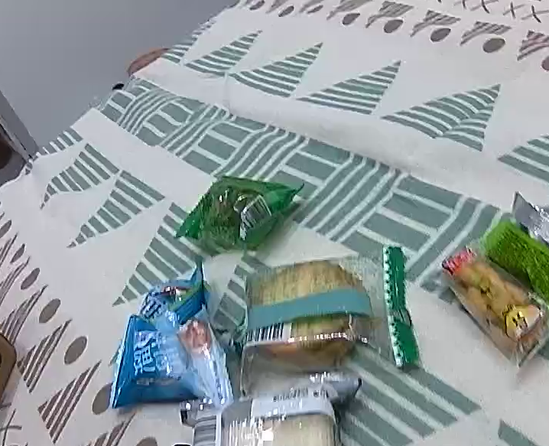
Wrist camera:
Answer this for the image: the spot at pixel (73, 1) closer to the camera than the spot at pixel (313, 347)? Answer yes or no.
No
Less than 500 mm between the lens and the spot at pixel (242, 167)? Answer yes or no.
Yes
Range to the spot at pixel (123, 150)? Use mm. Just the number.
455
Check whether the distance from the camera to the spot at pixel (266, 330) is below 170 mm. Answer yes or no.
No
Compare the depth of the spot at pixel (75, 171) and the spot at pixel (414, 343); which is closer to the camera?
spot at pixel (414, 343)
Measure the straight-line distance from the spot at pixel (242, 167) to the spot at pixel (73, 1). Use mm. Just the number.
1205
